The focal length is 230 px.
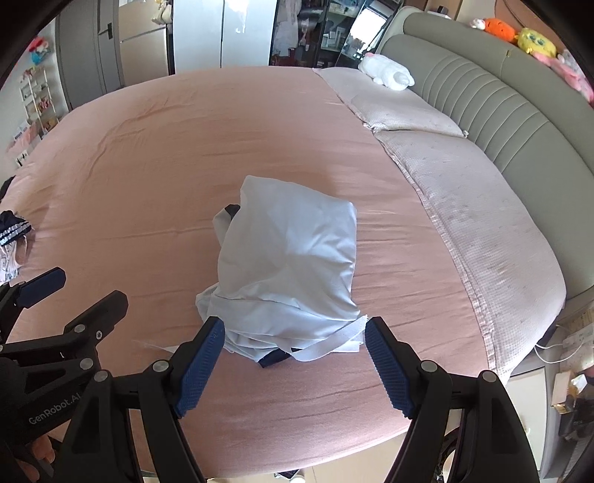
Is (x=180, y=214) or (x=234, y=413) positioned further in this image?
(x=180, y=214)

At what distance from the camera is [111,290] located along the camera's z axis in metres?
0.262

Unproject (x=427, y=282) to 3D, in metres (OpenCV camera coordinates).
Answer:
(0.222, 0.042, 0.346)

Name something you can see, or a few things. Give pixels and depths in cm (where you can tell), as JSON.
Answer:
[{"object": "pale blue garment", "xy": [293, 260]}, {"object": "grey padded headboard", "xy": [501, 112]}, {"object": "white plush toy", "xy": [386, 73], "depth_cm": 71.0}, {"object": "pink bed sheet", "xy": [167, 178], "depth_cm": 38.4}]

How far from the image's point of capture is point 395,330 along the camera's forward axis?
0.298 metres

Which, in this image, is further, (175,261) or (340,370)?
(175,261)

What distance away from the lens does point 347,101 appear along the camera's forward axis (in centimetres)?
67.5

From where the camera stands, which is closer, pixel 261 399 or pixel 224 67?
pixel 261 399

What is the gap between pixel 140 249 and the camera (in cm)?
30.4

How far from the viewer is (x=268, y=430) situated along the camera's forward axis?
0.216 metres

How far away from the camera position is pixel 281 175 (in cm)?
42.3

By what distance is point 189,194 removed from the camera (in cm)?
37.0

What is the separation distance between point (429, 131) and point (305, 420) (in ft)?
2.765

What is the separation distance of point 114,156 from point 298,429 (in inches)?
27.27

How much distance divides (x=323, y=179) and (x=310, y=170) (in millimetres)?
35

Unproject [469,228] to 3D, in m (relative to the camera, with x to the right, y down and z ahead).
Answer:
(0.367, -0.064, 0.383)

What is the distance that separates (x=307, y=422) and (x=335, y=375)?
72 mm

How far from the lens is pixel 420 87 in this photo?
697 millimetres
